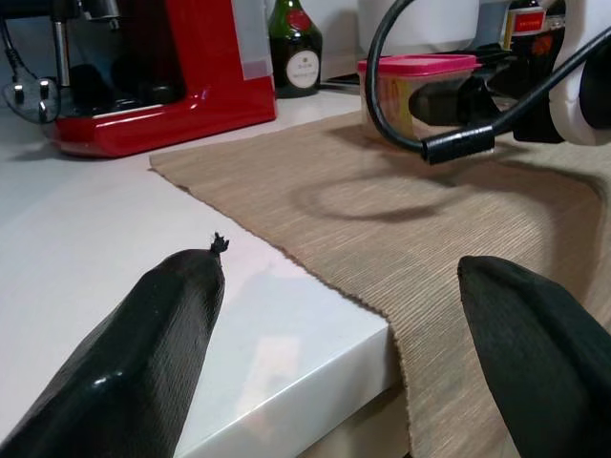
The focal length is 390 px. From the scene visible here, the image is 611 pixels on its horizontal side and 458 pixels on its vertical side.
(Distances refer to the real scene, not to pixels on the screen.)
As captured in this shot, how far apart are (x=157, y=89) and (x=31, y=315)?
0.304 m

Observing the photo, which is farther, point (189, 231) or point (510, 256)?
point (189, 231)

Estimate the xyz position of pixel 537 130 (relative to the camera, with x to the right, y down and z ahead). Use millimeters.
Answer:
(127, -55, 213)

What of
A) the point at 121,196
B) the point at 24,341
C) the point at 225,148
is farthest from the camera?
the point at 225,148

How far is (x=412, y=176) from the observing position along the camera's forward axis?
0.817 feet

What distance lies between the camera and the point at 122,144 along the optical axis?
37.0cm

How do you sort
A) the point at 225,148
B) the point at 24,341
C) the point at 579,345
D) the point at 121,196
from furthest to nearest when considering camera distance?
the point at 225,148 → the point at 121,196 → the point at 24,341 → the point at 579,345

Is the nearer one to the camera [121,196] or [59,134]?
[121,196]

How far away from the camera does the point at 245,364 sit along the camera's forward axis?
0.123m

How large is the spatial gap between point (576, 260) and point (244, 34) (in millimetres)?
374

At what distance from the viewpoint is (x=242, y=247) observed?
19.1cm

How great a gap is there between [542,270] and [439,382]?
0.256ft

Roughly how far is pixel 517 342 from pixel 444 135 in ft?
0.373

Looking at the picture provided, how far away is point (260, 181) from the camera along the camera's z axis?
26.7 cm

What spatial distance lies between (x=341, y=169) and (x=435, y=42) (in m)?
0.386

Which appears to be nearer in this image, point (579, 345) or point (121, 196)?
point (579, 345)

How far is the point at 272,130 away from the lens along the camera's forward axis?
41.9 centimetres

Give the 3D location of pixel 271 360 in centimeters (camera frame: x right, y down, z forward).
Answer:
(-1.2, 4.2, 12.5)

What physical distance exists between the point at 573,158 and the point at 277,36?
0.449 metres

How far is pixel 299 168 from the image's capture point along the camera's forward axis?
0.940ft

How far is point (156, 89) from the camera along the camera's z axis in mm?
396

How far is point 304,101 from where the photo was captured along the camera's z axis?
56.9 centimetres

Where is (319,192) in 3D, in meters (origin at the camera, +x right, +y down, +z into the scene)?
(0.006, -0.023, 0.240)
